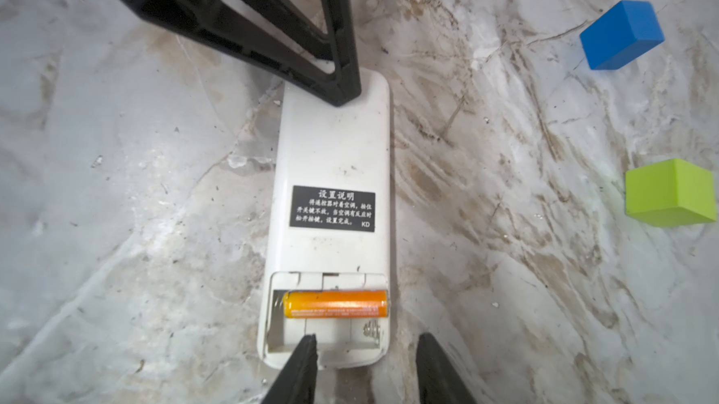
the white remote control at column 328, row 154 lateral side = Left
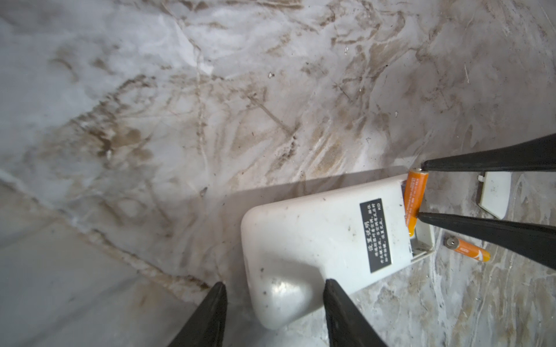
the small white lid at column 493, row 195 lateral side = Right
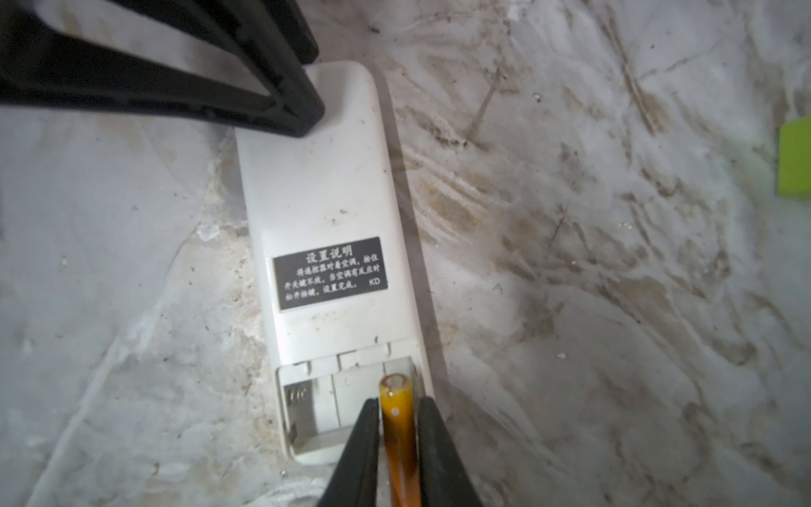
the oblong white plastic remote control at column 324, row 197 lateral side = Left
